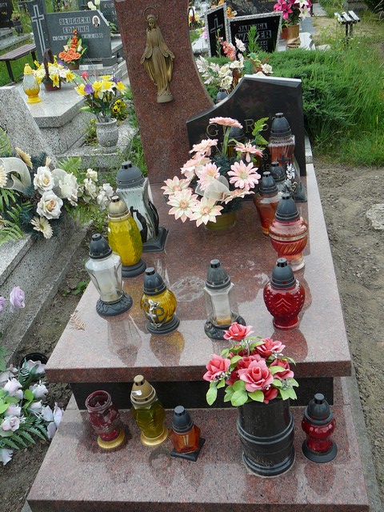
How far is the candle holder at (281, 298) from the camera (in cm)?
160.2
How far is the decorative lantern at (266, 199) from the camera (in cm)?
218.1
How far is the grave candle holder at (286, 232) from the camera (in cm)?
189.8
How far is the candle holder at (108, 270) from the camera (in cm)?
180.9
